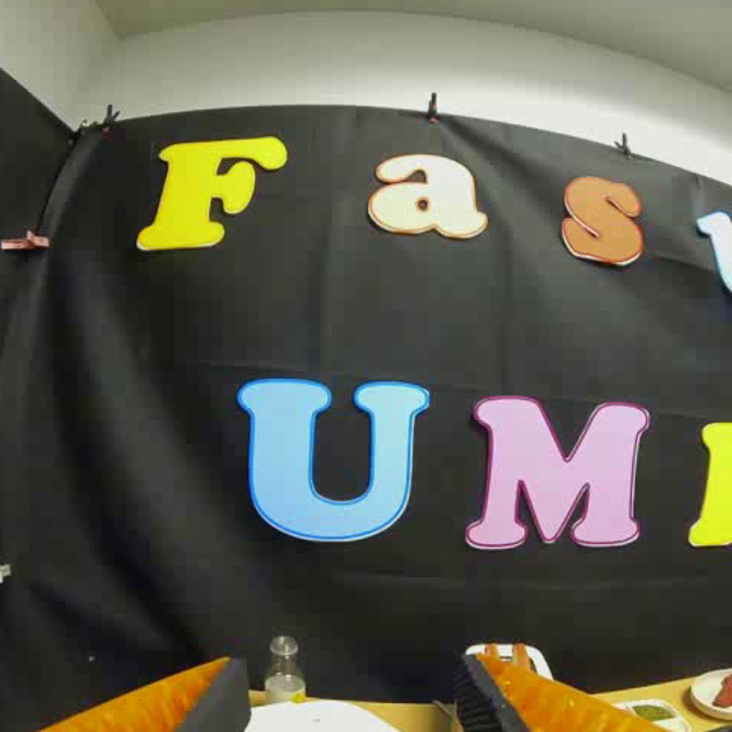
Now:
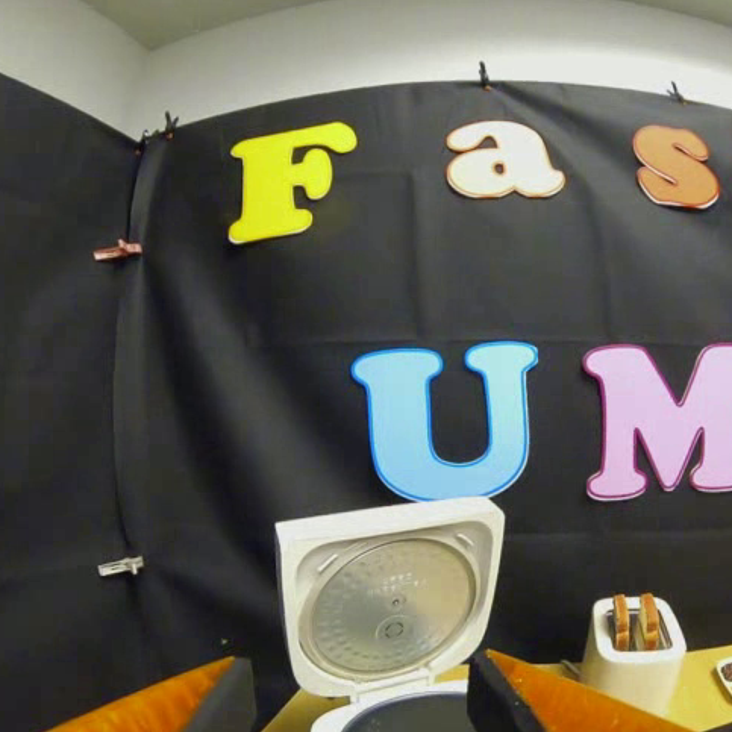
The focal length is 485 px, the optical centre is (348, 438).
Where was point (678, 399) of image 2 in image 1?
[566, 454]
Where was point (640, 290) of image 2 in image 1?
[542, 342]
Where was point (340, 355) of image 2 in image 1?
[229, 379]
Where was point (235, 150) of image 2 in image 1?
[164, 153]
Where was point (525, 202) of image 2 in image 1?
[441, 241]
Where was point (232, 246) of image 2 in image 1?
[138, 252]
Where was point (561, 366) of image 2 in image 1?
[452, 412]
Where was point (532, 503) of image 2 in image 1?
[409, 547]
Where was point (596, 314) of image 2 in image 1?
[494, 363]
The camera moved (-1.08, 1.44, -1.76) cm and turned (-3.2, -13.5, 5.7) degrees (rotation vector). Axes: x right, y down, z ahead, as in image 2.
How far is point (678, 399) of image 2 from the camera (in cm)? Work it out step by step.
Match in image 1: (566, 454)
Lens distortion: too large to triangulate
Depth by eye ≈ 71.4 cm
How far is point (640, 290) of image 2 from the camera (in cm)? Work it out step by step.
Match in image 1: (542, 342)
Lens distortion: too large to triangulate
Depth by eye ≈ 72.8 cm
